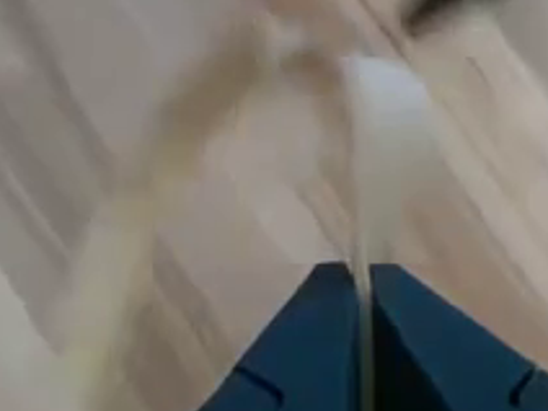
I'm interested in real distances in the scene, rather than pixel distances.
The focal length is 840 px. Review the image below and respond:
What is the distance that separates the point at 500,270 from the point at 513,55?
95mm

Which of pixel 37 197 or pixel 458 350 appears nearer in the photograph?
pixel 458 350

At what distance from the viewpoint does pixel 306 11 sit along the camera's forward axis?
34.4 centimetres

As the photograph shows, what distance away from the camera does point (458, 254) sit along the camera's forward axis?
322mm

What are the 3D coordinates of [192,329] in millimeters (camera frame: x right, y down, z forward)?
(-28, 43, 298)

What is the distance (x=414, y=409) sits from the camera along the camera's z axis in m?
0.081

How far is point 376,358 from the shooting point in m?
0.091

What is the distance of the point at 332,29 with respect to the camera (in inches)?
13.50

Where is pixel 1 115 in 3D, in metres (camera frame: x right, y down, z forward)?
(-0.100, -0.034, 0.309)

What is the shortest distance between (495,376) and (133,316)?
23.4 cm

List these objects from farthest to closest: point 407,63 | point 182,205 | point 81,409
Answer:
point 407,63, point 182,205, point 81,409

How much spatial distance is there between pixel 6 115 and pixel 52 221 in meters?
0.044

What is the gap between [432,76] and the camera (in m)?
0.344

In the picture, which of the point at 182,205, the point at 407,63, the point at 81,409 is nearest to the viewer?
the point at 81,409

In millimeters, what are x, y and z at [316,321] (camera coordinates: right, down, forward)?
(4, 12, 87)

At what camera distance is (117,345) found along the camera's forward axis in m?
0.292

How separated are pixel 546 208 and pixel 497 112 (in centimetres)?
4.4

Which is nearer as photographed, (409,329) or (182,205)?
(409,329)

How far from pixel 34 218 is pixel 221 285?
0.230 feet

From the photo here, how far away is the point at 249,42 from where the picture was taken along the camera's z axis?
335mm

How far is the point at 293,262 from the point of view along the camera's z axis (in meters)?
0.311

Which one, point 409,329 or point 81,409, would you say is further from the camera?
point 81,409

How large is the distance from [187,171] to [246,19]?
0.070m
